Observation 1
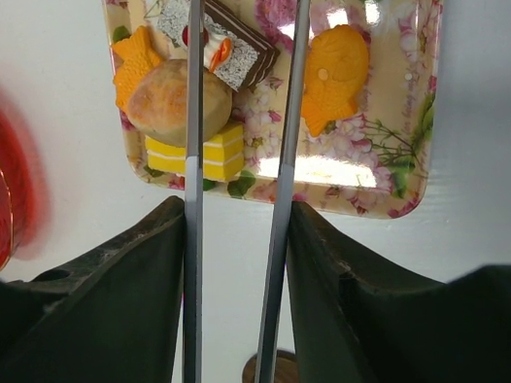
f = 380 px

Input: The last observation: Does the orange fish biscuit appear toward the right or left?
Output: right
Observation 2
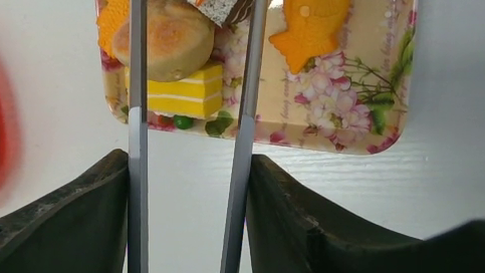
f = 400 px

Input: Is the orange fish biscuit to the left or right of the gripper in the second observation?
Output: right
